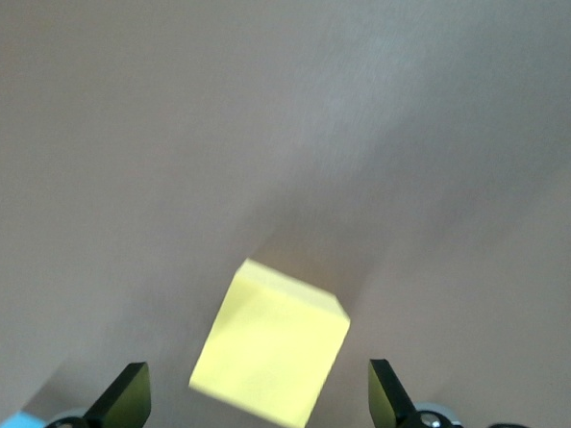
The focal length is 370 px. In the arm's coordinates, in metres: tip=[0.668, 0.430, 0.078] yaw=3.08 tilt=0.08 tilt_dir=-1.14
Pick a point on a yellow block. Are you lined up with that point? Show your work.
Yellow block: at (280, 327)
Going straight down, the gripper lands at: (263, 351)
Error right in the image ≈ 0.008 m
Error up in the image ≈ 0.013 m
Image right, in the arm's axes = (cos(yaw), sin(yaw)) = (cos(3.08), sin(3.08)) = (-0.998, 0.062)
Image up, in the arm's axes = (-sin(yaw), cos(yaw)) = (-0.062, -0.998)
Move = error right × image right + error up × image up = 0.008 × (-0.998, 0.062) + 0.013 × (-0.062, -0.998) = (-0.009, -0.012) m
Goal = tip + move = (0.668, 0.430) + (-0.009, -0.012) = (0.659, 0.418) m
Length of the move = √((-0.009)² + (-0.012)²) = 0.015 m
Lined up (within 0.02 m)? 0.015 < 0.02, so yes
